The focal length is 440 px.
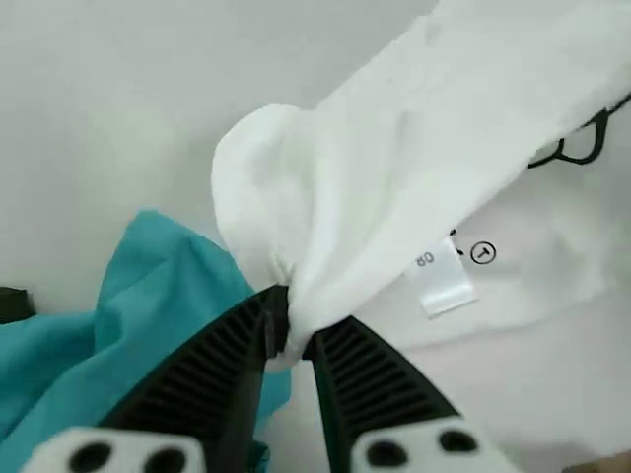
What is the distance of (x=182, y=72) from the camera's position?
9.32 inches

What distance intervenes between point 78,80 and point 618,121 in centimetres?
27.7

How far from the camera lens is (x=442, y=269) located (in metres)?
0.238

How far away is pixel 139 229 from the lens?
24.9cm

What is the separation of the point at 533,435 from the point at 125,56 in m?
0.308

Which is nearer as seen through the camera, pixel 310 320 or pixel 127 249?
pixel 310 320

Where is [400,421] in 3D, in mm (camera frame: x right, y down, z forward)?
(16, 35, 84)

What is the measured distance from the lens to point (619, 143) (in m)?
0.209

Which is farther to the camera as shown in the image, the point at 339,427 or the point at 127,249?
the point at 127,249

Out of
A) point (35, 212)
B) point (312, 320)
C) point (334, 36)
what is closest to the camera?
point (312, 320)

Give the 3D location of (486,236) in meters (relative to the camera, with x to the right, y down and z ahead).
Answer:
(0.089, 0.000, 0.230)

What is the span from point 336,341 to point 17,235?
0.256m

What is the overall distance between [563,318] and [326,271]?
168 millimetres

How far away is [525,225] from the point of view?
0.740ft

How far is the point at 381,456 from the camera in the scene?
0.249 feet

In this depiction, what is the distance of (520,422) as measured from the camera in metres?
0.252

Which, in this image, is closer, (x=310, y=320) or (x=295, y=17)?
(x=310, y=320)

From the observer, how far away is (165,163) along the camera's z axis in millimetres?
250

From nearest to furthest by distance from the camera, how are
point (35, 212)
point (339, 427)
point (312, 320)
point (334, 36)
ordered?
1. point (339, 427)
2. point (312, 320)
3. point (334, 36)
4. point (35, 212)

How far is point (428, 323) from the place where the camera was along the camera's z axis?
0.247m

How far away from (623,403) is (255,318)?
231 mm

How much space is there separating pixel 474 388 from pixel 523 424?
34 millimetres

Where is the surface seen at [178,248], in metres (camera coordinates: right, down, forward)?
(-0.073, 0.007, 0.241)
